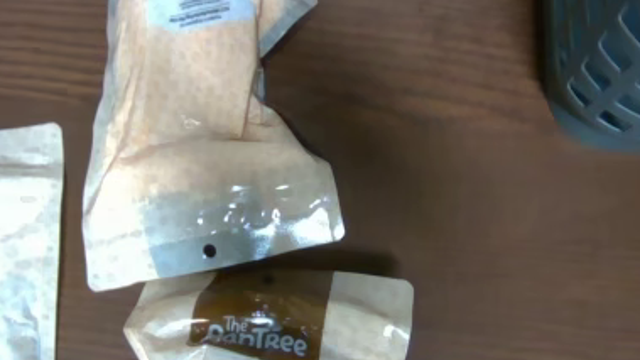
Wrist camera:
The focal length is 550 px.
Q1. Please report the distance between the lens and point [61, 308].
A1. 315 millimetres

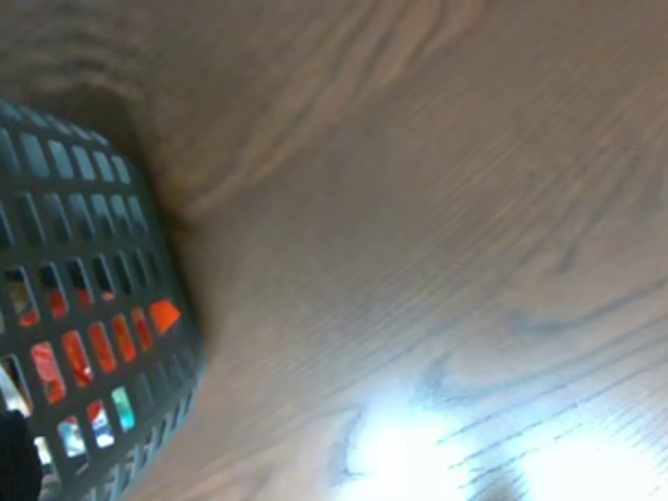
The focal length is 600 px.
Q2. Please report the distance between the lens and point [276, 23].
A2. 432 millimetres

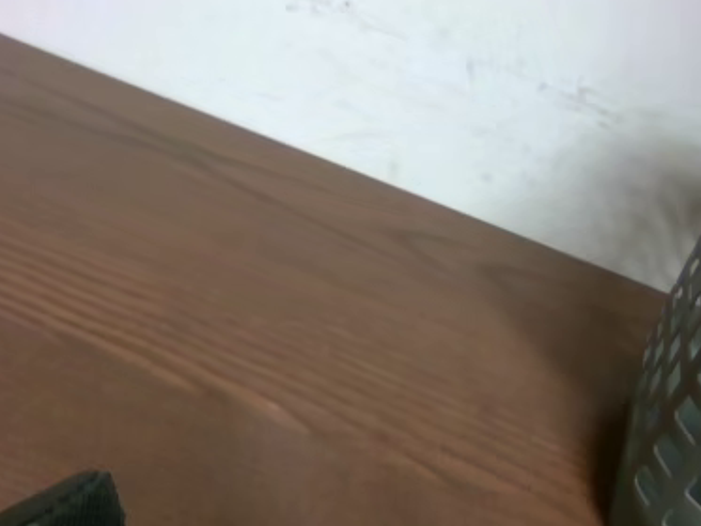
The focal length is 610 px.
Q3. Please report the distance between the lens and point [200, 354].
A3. 344 millimetres

